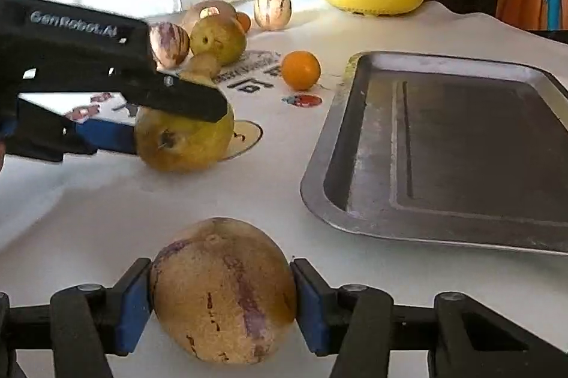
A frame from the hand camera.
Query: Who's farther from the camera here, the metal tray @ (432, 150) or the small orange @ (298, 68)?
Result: The small orange
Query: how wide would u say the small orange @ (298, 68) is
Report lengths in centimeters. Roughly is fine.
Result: 3 centimeters
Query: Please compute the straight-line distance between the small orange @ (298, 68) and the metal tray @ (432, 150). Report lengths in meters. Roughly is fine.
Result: 0.14 meters
